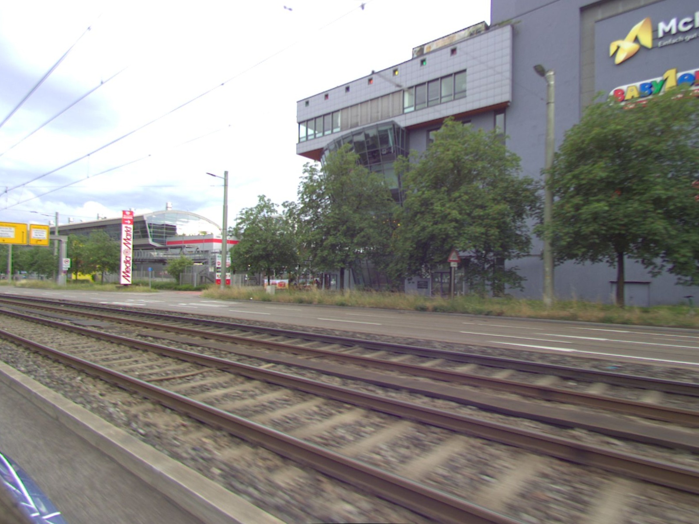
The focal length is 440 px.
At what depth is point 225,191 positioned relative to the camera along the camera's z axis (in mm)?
41302

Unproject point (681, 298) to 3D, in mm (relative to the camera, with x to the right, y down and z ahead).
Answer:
(20559, 2203, 26420)

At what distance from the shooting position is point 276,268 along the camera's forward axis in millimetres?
33310

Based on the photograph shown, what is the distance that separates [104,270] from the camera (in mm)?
59355

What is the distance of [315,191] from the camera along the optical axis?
28.0 m

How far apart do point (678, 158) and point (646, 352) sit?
12433mm

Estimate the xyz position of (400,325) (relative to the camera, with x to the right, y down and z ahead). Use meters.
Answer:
(1.76, 2.13, 14.90)

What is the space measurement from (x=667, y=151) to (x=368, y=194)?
54.5 ft

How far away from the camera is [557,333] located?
1284cm

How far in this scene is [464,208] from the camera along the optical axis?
21.3m

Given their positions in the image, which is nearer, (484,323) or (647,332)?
(647,332)

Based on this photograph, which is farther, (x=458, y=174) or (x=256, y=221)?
(x=256, y=221)

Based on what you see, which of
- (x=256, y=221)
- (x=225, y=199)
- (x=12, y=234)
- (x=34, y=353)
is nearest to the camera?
(x=34, y=353)

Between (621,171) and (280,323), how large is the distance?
48.8 ft

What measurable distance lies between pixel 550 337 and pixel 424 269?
14836 mm

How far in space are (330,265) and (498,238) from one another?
10485mm

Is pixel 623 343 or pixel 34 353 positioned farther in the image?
pixel 623 343

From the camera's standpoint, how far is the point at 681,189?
620 inches

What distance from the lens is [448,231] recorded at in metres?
20.7

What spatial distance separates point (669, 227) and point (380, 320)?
440 inches

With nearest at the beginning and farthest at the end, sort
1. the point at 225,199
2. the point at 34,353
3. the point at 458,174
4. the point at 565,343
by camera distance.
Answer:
1. the point at 34,353
2. the point at 565,343
3. the point at 458,174
4. the point at 225,199

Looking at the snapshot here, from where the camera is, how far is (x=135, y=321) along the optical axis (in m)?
16.3

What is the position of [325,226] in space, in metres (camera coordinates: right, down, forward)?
(-1.51, -2.17, 27.51)
